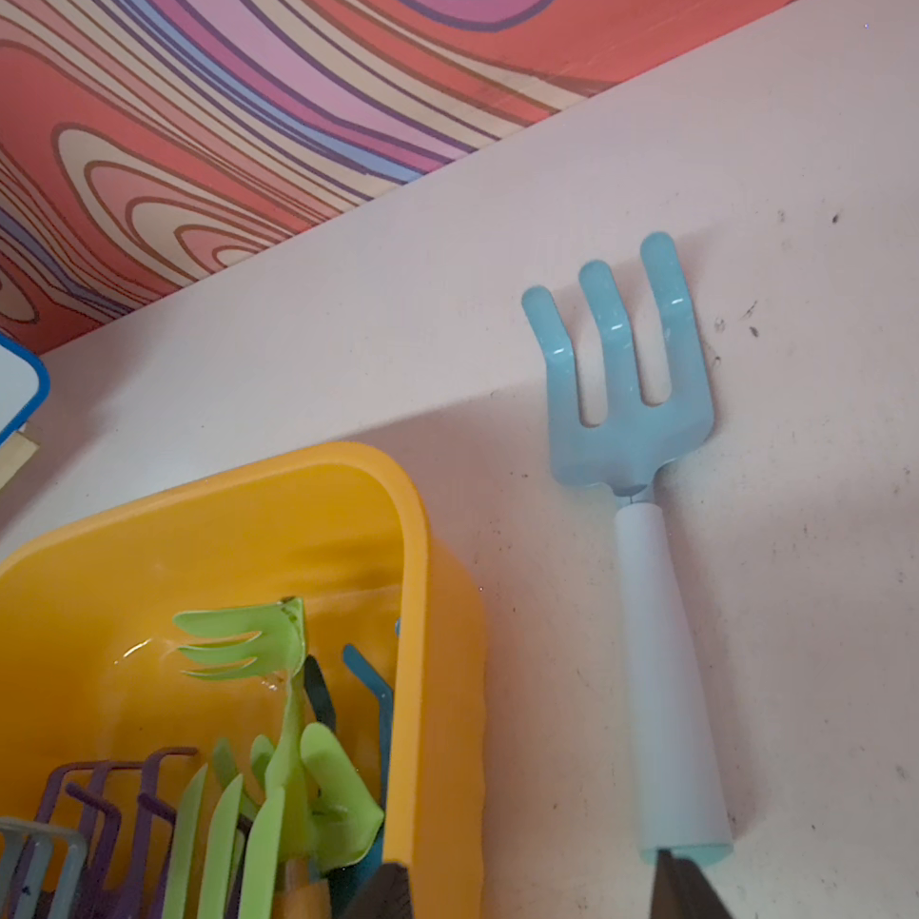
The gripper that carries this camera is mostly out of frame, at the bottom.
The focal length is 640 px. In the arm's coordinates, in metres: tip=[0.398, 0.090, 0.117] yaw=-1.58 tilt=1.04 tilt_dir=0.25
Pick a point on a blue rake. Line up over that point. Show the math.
Blue rake: pixel (631, 397)
Spot straight below the gripper: (697, 912)
Offset right in the image: about -0.006 m
Offset up in the image: about 0.165 m
Image right, in the arm's axes = (cos(yaw), sin(yaw)) = (cos(-1.58), sin(-1.58)) = (-0.009, -1.000)
Image up, in the arm's axes = (-sin(yaw), cos(yaw)) = (1.000, -0.009)
Move = offset right * image right + offset up * image up = -0.006 * (-0.009, -1.000) + 0.165 * (1.000, -0.009) = (0.165, 0.005) m
New position = tip + move = (0.398, 0.090) + (0.165, 0.005) = (0.563, 0.095) m
Length of the move = sqrt(0.165^2 + 0.005^2) = 0.165 m
Lined up to begin with (within 0.02 m)? 0.165 >= 0.02, so no
